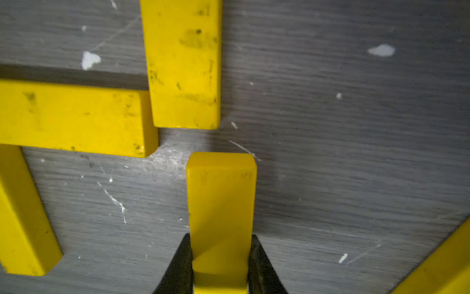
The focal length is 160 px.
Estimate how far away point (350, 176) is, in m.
0.089
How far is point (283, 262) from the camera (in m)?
0.112
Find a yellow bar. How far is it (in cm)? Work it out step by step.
Location: (182, 23)
Edge pixels: (147, 64), (220, 64)
Size in pixels = 220 - 147 = 73 px
True size ≈ 3.0 cm
Distance from the camera = focal length * true size / size in pixels = 160 * 3.0 / 73 = 6.6 cm
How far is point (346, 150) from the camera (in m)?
0.084
